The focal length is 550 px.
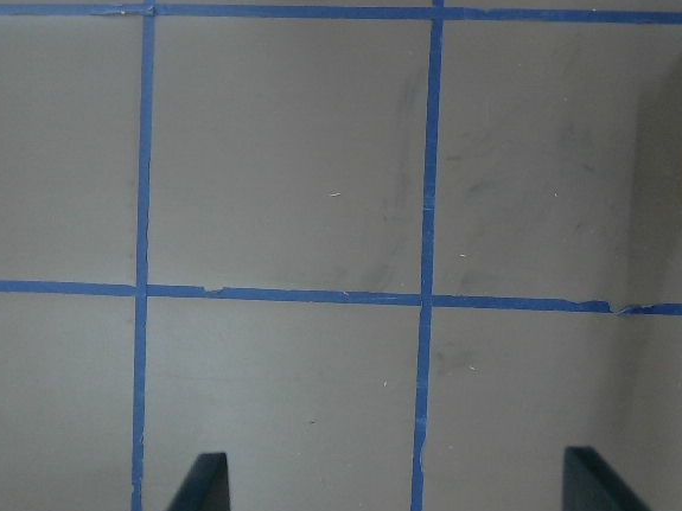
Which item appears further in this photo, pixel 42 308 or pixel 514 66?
pixel 42 308

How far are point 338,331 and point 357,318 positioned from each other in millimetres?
20

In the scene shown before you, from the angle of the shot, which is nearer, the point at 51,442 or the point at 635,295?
the point at 635,295

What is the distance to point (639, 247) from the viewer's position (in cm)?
45.1

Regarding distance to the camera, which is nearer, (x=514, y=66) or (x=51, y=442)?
(x=514, y=66)

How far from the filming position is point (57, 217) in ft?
1.574

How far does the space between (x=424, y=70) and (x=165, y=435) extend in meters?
0.382

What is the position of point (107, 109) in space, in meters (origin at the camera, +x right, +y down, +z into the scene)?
(-0.199, -0.124, 0.474)

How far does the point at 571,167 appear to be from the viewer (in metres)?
0.453

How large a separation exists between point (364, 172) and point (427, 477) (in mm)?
266

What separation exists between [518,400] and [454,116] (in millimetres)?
244

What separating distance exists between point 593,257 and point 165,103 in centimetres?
38.2

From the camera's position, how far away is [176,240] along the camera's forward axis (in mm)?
474

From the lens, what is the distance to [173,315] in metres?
0.477

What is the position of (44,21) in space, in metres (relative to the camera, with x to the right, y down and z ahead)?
(-0.252, -0.199, 0.475)

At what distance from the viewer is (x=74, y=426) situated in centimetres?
48.5

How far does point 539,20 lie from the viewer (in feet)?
1.478

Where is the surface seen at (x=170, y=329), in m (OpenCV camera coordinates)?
(-0.147, 0.064, 0.477)

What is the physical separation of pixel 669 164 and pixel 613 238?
0.075 m

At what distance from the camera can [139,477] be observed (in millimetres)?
483

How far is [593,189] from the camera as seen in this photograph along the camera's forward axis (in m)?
0.452
